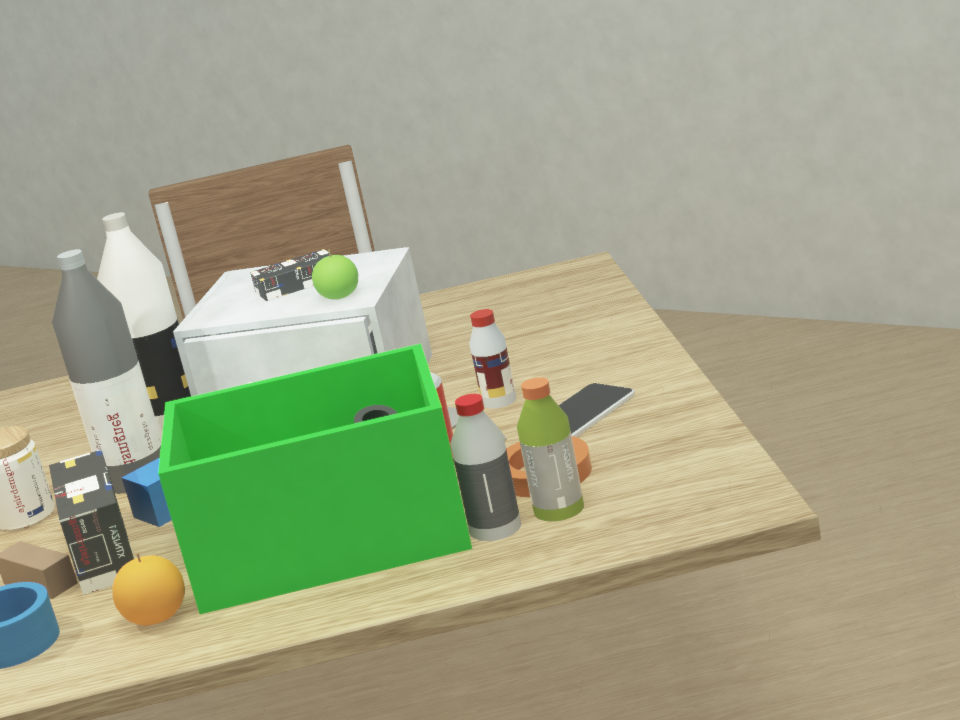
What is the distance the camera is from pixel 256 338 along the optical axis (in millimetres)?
2061

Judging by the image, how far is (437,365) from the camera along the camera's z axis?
2253mm

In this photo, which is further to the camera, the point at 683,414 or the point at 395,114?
the point at 395,114

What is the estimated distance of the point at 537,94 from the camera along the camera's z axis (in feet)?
14.476

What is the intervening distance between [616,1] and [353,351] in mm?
2345

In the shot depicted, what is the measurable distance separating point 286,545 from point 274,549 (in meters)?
0.013

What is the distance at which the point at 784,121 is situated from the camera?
400.3 cm

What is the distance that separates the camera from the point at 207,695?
3044 mm

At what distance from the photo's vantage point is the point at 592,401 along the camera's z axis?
2.016 meters

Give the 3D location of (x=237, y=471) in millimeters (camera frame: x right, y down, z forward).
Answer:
(-251, 116, 1664)

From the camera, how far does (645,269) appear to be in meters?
4.441

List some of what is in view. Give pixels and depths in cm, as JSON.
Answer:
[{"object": "block", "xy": [37, 567], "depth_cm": 180.7}]

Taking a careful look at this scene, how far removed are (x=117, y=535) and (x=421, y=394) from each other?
37.9cm

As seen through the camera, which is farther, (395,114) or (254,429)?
(395,114)

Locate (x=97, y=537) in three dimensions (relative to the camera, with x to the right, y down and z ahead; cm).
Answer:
(-42.7, 19.8, 179.2)

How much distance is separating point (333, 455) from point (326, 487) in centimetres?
3.7

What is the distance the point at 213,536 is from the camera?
1.686 metres

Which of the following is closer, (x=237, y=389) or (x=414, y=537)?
(x=414, y=537)
